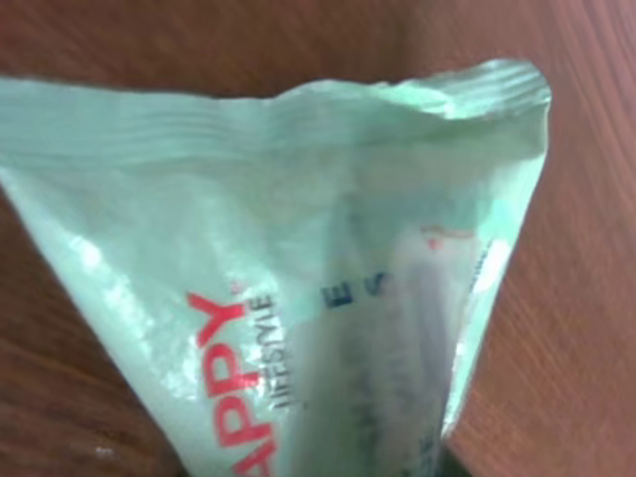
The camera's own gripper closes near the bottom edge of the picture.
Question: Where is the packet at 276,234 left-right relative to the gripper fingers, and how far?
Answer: 0.006 m to the left

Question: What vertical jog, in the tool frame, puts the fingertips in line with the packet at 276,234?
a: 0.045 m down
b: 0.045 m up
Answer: b

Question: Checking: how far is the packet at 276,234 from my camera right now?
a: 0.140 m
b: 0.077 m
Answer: b

